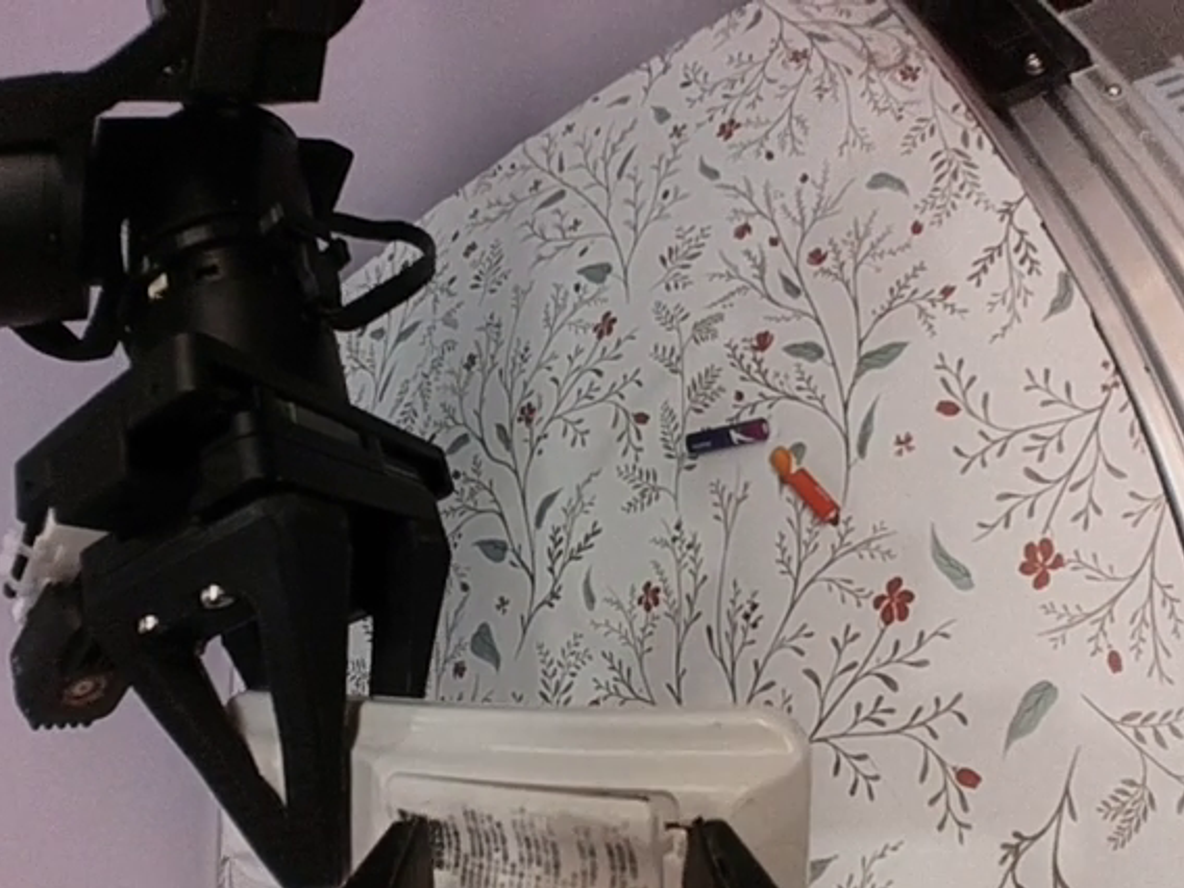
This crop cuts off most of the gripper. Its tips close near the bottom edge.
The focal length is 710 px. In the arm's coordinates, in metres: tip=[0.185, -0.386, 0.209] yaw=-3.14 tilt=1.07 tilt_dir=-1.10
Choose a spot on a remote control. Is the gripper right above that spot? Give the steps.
Remote control: pixel (595, 757)
Where the gripper would land: (635, 852)
Error right in the image ≈ -0.007 m
Error up in the image ≈ 0.016 m
Image right, in the arm's axes = (cos(yaw), sin(yaw)) = (cos(-3.14), sin(-3.14)) = (-1.000, -0.002)
Image up, in the arm's axes = (-sin(yaw), cos(yaw)) = (0.002, -1.000)
Move = error right × image right + error up × image up = -0.007 × (-1.000, -0.002) + 0.016 × (0.002, -1.000) = (0.007, -0.016) m
Goal = tip + move = (0.185, -0.386) + (0.007, -0.016) = (0.192, -0.402) m
Length of the move = √(0.007² + (-0.016)²) = 0.017 m
Lined up (within 0.02 m)? 0.017 < 0.02, so yes
